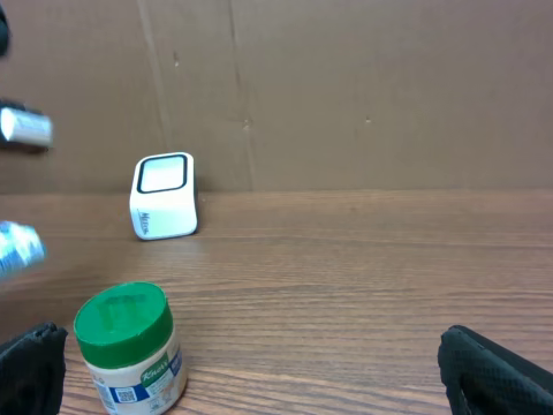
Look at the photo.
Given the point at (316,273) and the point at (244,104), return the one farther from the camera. The point at (244,104), it's more distant.
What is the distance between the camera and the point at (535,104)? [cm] Close to 53.0cm.
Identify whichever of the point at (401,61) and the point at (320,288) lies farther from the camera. The point at (401,61) sits farther back.
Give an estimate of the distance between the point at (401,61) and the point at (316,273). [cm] Somewhere around 33.0cm.
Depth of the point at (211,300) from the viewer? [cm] It's 39.8cm away.
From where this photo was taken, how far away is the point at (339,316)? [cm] Close to 36.2cm.
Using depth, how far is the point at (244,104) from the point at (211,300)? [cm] My estimate is 33.1cm.
